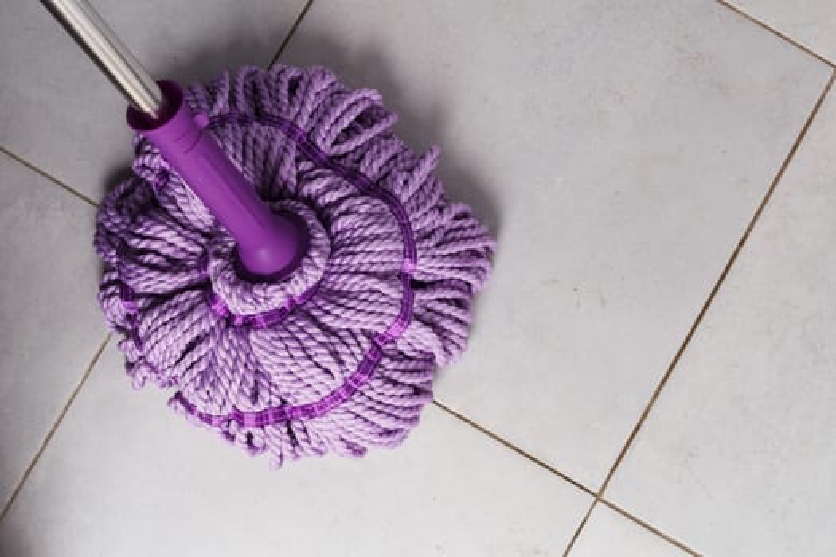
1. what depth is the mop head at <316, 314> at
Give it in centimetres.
86.6
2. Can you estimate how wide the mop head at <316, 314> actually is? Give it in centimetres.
26.5
